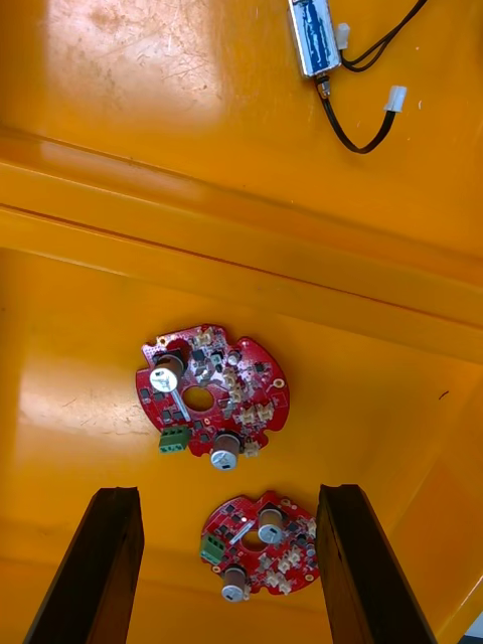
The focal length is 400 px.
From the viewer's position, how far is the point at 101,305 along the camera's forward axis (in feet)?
0.72

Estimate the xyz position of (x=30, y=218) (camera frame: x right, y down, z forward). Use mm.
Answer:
(-72, -33, 141)

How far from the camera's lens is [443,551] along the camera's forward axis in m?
0.24

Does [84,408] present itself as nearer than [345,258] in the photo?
No

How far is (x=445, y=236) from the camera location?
0.21 metres

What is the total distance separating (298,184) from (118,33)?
10.6cm

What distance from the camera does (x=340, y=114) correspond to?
0.609 ft

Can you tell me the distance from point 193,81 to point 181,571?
334mm

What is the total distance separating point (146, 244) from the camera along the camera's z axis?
144 millimetres

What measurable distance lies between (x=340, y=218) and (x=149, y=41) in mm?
121

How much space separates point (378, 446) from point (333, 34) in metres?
0.23

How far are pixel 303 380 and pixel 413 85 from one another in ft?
0.53

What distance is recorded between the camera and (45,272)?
214 mm

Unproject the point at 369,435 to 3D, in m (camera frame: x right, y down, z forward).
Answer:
(0.089, 0.080, 0.255)

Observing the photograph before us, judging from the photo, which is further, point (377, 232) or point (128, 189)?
point (377, 232)

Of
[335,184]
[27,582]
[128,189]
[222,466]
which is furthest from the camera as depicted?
[27,582]

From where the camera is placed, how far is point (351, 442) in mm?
258

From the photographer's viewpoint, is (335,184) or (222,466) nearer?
(335,184)

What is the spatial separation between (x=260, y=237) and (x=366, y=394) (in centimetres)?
14.6

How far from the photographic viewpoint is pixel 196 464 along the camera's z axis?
264mm

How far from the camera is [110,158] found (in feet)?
0.63

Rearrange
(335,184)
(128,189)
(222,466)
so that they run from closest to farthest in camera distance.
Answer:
(128,189) < (335,184) < (222,466)

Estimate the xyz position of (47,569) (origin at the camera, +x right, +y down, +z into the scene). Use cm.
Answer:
(-14.2, 19.7, 30.0)
